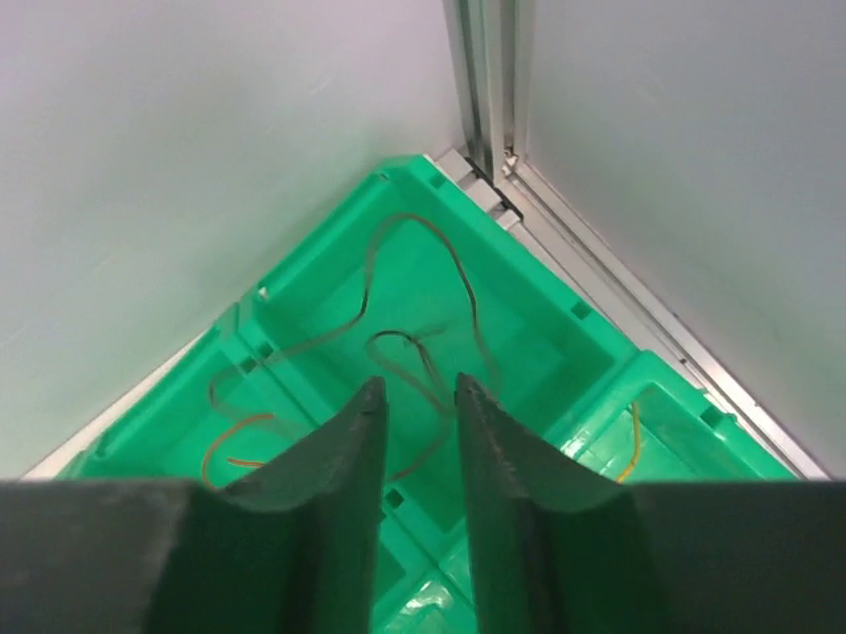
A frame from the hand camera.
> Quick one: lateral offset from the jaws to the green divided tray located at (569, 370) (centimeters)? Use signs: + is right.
7.8
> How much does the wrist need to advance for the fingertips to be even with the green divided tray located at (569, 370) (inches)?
2.9
